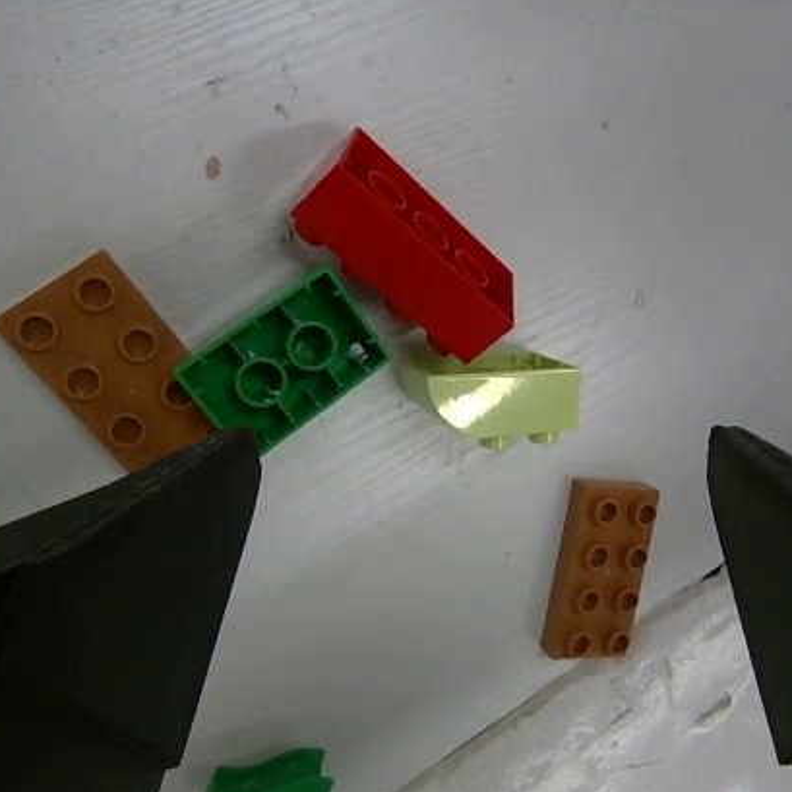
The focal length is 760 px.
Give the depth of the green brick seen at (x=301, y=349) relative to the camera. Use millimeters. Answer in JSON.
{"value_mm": 204}
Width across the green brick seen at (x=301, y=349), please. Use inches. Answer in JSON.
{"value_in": 1.3}
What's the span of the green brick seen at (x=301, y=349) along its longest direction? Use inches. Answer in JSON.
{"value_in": 1.9}
